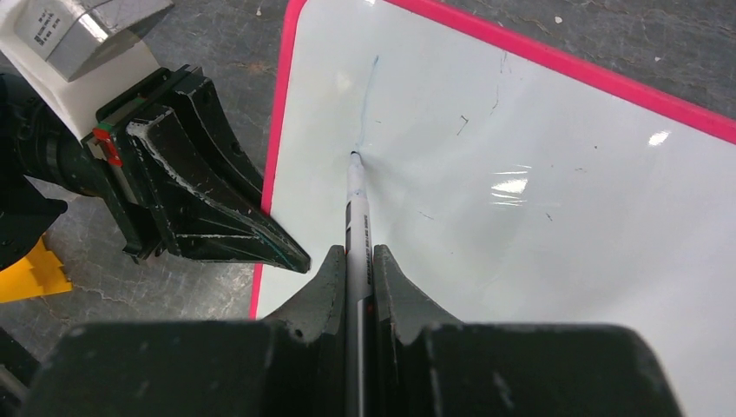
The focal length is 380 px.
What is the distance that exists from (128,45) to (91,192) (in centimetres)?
9.1

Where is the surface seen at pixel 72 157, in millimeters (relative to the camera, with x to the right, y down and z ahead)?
(-154, -28, 195)

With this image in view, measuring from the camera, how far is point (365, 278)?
11.5 cm

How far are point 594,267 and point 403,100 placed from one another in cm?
11.0

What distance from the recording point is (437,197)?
168mm

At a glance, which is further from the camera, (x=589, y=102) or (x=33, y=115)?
(x=33, y=115)

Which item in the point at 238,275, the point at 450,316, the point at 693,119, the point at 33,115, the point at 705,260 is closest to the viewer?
the point at 450,316

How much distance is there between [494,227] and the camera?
167 millimetres

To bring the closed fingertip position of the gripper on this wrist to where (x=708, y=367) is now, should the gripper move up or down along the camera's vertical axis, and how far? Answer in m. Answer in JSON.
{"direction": "down", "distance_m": 0.057}

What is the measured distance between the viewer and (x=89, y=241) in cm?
34.6

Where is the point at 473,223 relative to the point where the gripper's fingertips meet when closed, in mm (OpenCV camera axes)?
(50, -11, 21)

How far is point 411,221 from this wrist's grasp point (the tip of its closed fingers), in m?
0.041

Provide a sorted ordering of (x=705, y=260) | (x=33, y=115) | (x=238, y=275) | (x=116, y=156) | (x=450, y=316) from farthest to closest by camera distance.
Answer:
(x=238, y=275), (x=33, y=115), (x=116, y=156), (x=705, y=260), (x=450, y=316)

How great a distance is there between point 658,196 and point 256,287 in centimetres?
23.6

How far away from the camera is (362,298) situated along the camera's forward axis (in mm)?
106

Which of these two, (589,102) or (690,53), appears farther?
(690,53)

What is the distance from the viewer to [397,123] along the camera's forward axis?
15.4cm

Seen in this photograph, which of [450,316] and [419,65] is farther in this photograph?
[419,65]

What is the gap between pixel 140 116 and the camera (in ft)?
0.556

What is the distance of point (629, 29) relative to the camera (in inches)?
13.86

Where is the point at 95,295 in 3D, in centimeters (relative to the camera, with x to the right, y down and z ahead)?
(-24.9, 7.9, 34.1)

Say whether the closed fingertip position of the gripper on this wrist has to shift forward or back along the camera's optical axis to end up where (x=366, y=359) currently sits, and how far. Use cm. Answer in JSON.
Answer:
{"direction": "back", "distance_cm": 6.0}

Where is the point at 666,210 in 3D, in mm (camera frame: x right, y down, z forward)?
(111, 0, 138)

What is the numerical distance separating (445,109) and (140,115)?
5.37 inches

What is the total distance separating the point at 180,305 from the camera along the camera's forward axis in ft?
1.110

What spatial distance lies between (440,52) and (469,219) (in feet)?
0.239

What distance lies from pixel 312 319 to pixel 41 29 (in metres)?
0.148
